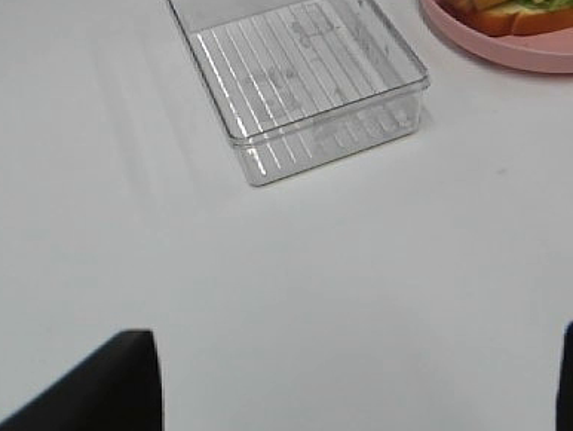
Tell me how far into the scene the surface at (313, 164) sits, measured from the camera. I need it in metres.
0.476 metres
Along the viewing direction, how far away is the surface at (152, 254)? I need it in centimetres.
45.1 centimetres
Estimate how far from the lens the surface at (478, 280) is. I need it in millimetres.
412 millimetres
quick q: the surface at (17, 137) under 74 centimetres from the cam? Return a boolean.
true
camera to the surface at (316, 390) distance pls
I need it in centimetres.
38.4 centimetres
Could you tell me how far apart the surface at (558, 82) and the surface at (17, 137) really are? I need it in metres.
0.381 metres
